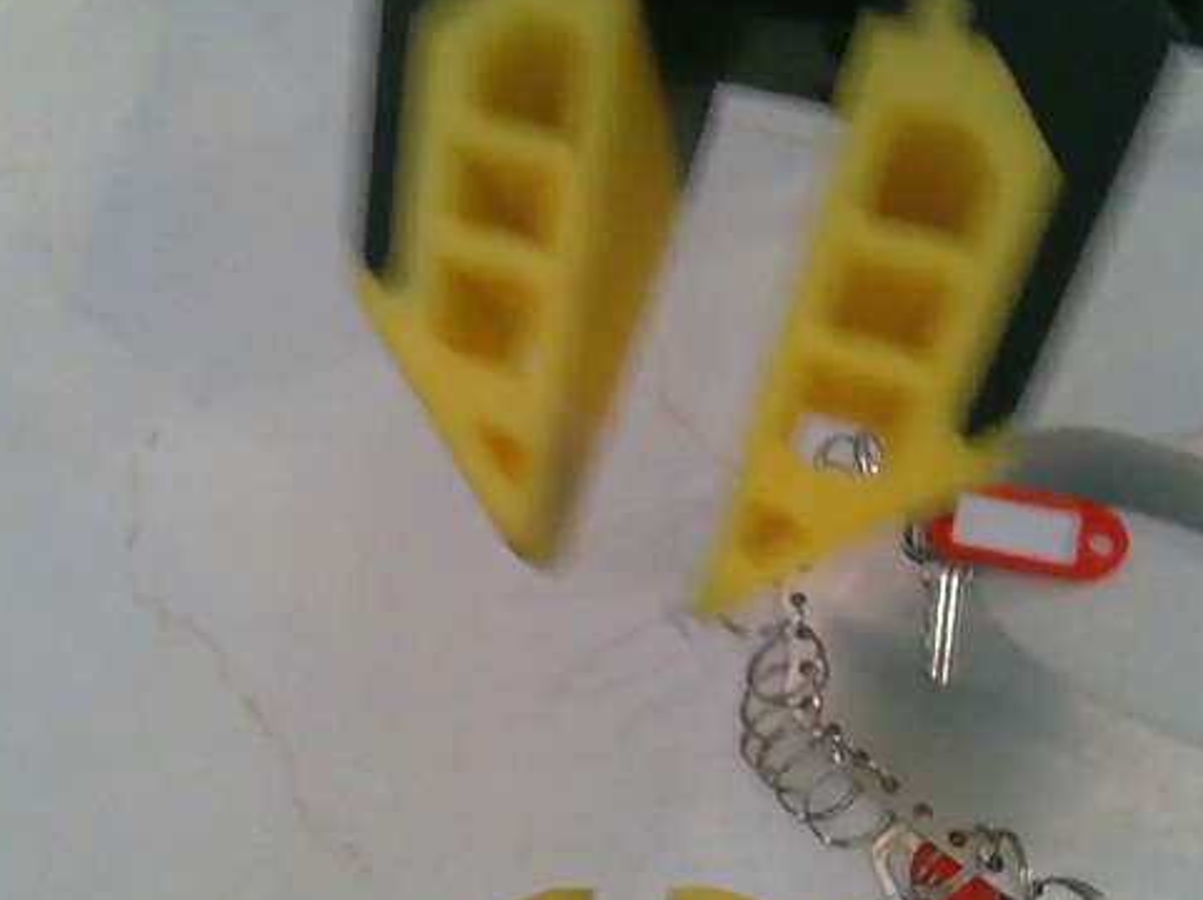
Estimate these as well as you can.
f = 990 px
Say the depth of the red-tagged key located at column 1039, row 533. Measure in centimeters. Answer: 25.0 centimeters
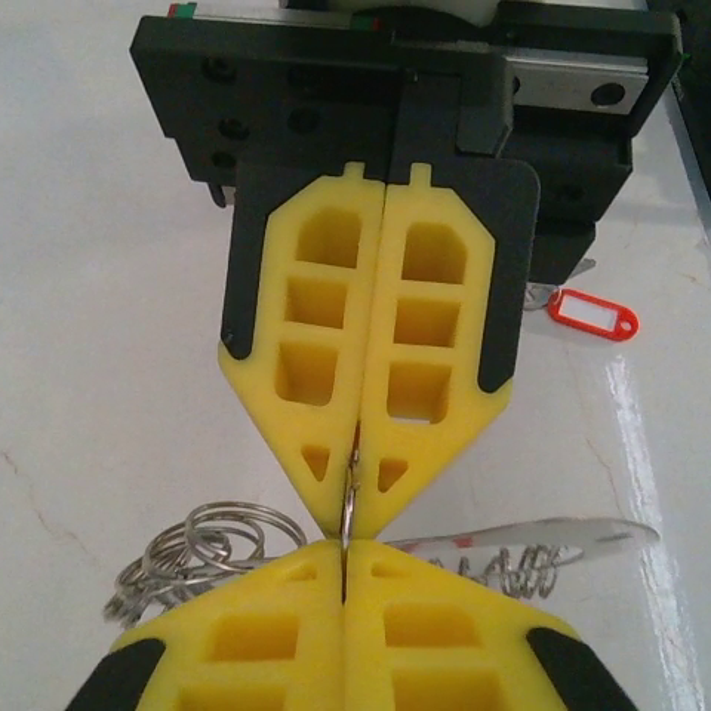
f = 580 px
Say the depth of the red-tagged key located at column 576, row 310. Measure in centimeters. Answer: 32.1 centimeters
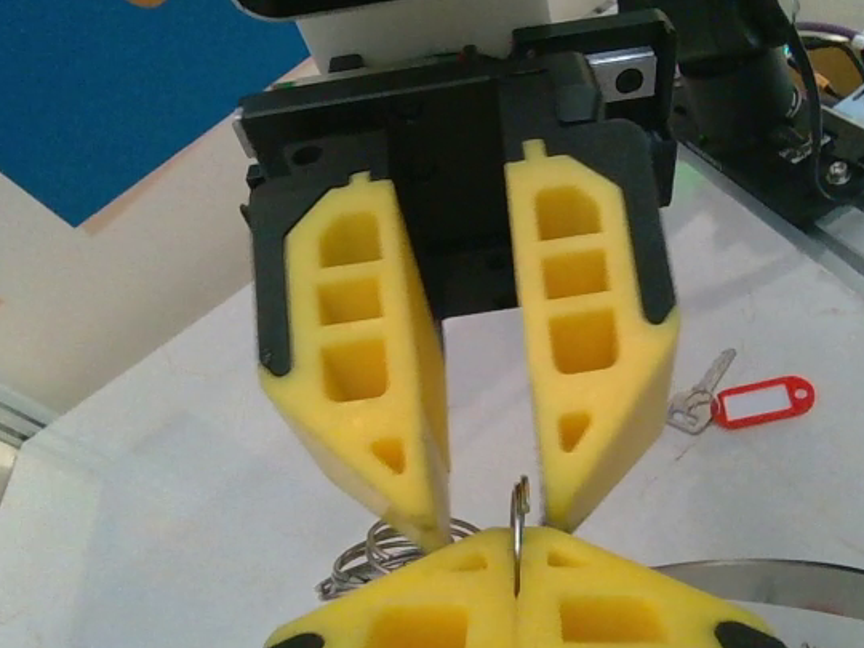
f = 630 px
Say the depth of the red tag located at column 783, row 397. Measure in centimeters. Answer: 30.2 centimeters
